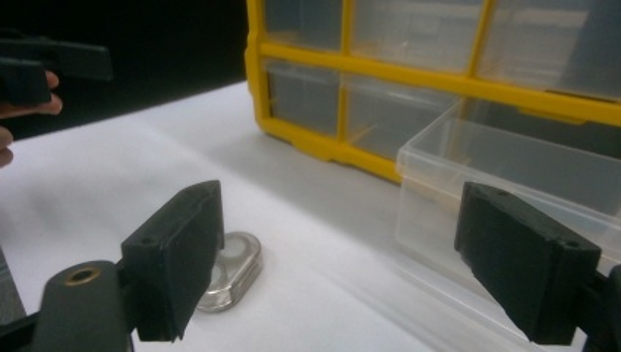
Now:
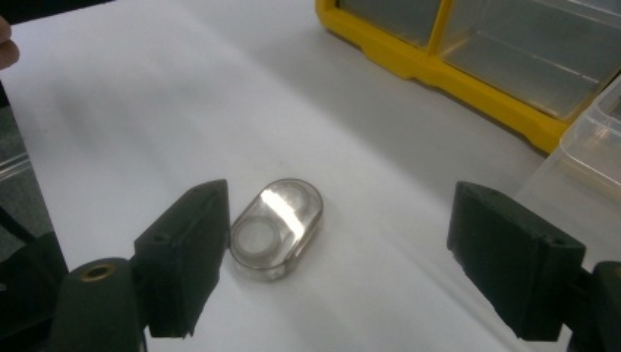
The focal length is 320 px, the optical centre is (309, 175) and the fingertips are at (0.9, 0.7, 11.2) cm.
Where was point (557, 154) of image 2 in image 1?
[404, 181]
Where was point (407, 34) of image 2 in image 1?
[323, 130]
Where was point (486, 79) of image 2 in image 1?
[384, 155]
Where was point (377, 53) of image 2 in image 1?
[303, 145]
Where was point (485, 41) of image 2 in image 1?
[381, 131]
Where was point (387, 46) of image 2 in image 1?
[309, 139]
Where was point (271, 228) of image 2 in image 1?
[219, 267]
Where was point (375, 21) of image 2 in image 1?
[300, 123]
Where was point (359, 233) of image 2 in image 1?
[293, 270]
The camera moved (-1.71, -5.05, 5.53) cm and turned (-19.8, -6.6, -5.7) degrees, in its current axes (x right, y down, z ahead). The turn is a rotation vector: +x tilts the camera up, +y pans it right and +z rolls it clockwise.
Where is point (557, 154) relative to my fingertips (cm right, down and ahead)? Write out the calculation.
Same point in image 1: (404, 181)
Lens distortion: small
Without the rotation = (404, 181) rotated by (19.8, 6.6, 5.7) degrees = (457, 77)
Shift in x = 457 - 557 = -100 px
Pixels from centre = 457 - 309 = 148 px
Depth = (focal length * move right - pixels from centre * move ahead) / shift = (320 * (-1.71) - 148 * 5.53) / (-100) = (-547.2 - 818.44) / (-100) = -1365.64 / (-100) = 13.7 cm
Right of the camera = (x - centre x) * depth / focal length = (557 - 309) * 13.7 / 320 = 10.6 cm
Down from the camera = (y - centre y) * depth / focal length = (154 - 175) * 13.7 / 320 = -0.9 cm
From the fingertips = (right, down, depth) - fingertips = (10.6, -0.9, 13.7) - (0.9, 0.7, 11.2) = (9.7, -1.6, 2.5) cm
Would the fingertips close on that exact spot? no
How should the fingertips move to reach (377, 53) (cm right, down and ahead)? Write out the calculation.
Same point in image 1: (303, 145)
Lens distortion: small
Without the rotation = (303, 145) rotated by (19.8, 6.6, 5.7) degrees = (351, 26)
Shift in y = 26 - 53 = -27 px
Pixels from centre = 26 - 175 = -149 px
Depth = (focal length * move down - pixels from centre * move ahead) / shift = (320 * (-5.05) - (-149) * 5.53) / (-27) = (-1616 - (-823.97)) / (-27) = -792.03 / (-27) = 29.3 cm
Right of the camera = (x - centre x) * depth / focal length = (377 - 309) * 29.3 / 320 = 6.2 cm
Down from the camera = (y - centre y) * depth / focal length = (53 - 175) * 29.3 / 320 = -11.2 cm
From the fingertips = (right, down, depth) - fingertips = (6.2, -11.2, 29.3) - (0.9, 0.7, 11.2) = (5.3, -11.9, 18.1) cm
Would the fingertips close on that exact spot? no
